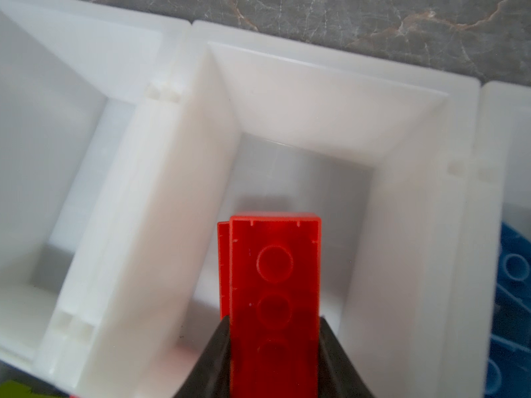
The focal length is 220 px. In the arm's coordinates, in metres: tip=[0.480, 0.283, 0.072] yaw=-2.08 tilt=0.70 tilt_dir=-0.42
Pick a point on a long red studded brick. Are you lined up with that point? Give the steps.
Long red studded brick: at (274, 268)
Where the gripper would land, going straight down: (272, 326)
Error right in the image ≈ 0.003 m
Error up in the image ≈ 0.023 m
Image right, in the arm's axes = (cos(yaw), sin(yaw)) = (cos(-2.08), sin(-2.08)) = (-0.487, -0.873)
Image up, in the arm's axes = (-sin(yaw), cos(yaw)) = (0.873, -0.487)
Move = error right × image right + error up × image up = 0.003 × (-0.487, -0.873) + 0.023 × (0.873, -0.487) = (0.019, -0.014) m
Target = tip + move = (0.480, 0.283) + (0.019, -0.014) = (0.499, 0.269) m
Length of the move = √(0.019² + (-0.014)²) = 0.024 m
Lined up (within 0.02 m)? 0.024 ≥ 0.02, so no
